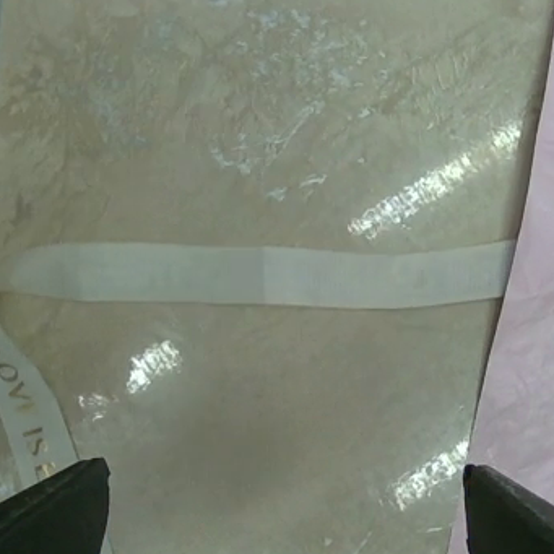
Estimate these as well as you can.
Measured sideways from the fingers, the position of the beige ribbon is 91 mm to the left.
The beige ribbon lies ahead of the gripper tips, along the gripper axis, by 133 mm.
